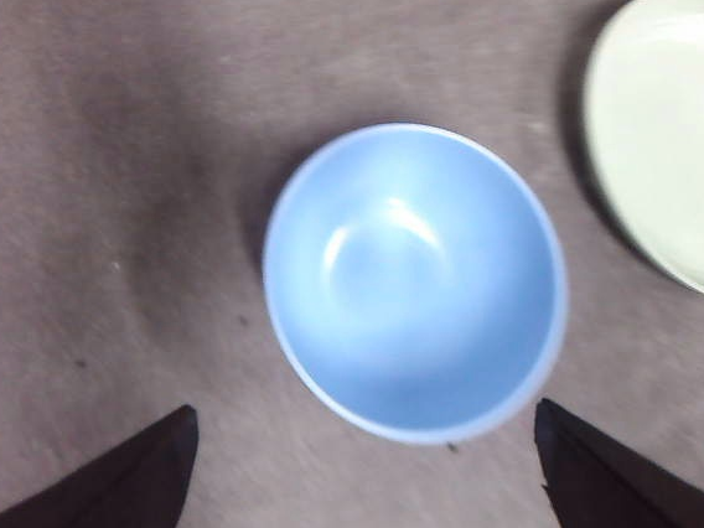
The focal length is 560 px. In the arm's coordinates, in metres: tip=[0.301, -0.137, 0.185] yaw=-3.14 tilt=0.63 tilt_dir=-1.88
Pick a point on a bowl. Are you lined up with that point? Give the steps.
Bowl: at (415, 284)
Spot straight below the gripper: (300, 418)
Offset right in the picture ≈ 0.057 m
Offset up in the picture ≈ 0.068 m
Picture right, in the arm's axes = (cos(yaw), sin(yaw)) = (cos(-3.14), sin(-3.14)) = (-1.000, -0.002)
Picture up, in the arm's axes = (-sin(yaw), cos(yaw)) = (0.002, -1.000)
Move = offset right × picture right + offset up × picture up = 0.057 × (-1.000, -0.002) + 0.068 × (0.002, -1.000) = (-0.057, -0.068) m
Target = tip + move = (0.301, -0.137) + (-0.057, -0.068) = (0.244, -0.205) m
Distance to move = √((-0.057)² + (-0.068)²) = 0.089 m
Lined up (within 0.02 m)? 0.089 ≥ 0.02, so no
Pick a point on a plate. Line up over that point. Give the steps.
Plate: at (682, 134)
Spot straight below the gripper: (300, 418)
Offset right in the picture ≈ 0.232 m
Offset up in the picture ≈ 0.172 m
Picture right, in the arm's axes = (cos(yaw), sin(yaw)) = (cos(-3.14), sin(-3.14)) = (-1.000, -0.002)
Picture up, in the arm's axes = (-sin(yaw), cos(yaw)) = (0.002, -1.000)
Move = offset right × picture right + offset up × picture up = 0.232 × (-1.000, -0.002) + 0.172 × (0.002, -1.000) = (-0.232, -0.172) m
Target = tip + move = (0.301, -0.137) + (-0.232, -0.172) = (0.069, -0.309) m
Distance to move = √((-0.232)² + (-0.172)²) = 0.289 m
Lined up before the move (within 0.02 m)? 0.289 ≥ 0.02, so no
